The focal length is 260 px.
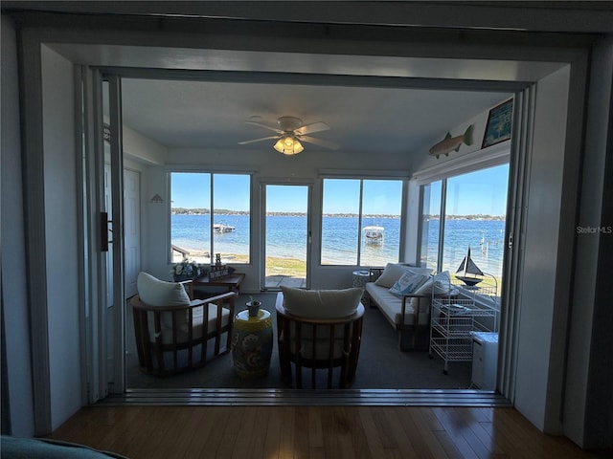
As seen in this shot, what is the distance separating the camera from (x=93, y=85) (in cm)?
138

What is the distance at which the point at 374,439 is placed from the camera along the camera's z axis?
4.18 feet

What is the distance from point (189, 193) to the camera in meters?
4.71

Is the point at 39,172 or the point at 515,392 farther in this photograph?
the point at 515,392

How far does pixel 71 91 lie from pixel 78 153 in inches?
11.9

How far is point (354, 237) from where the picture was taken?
4.89 meters

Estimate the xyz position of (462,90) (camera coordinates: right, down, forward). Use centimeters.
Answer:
(89, -80, 151)

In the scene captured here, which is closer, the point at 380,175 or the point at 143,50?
the point at 143,50

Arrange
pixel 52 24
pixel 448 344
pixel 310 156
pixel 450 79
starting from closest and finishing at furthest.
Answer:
pixel 52 24 < pixel 450 79 < pixel 448 344 < pixel 310 156

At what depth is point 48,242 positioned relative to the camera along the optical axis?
3.95 feet

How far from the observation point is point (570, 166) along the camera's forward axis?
4.10 feet

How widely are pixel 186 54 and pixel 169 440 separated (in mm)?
1826

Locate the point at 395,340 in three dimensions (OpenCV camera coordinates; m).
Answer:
(1.03, 1.30, 3.06)

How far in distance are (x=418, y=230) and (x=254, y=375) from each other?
336cm

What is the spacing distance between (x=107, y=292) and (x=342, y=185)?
12.8 ft

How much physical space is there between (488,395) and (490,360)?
58 cm

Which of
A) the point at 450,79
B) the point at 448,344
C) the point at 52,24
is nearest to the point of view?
the point at 52,24

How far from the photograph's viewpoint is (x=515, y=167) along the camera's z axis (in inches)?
61.0

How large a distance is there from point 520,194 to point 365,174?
3.21 metres

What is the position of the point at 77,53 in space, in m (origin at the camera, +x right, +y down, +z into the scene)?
(-1.08, -0.83, 1.24)

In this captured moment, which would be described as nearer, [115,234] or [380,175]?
[115,234]

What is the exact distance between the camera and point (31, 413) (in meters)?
1.21

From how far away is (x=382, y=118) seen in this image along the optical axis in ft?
9.77
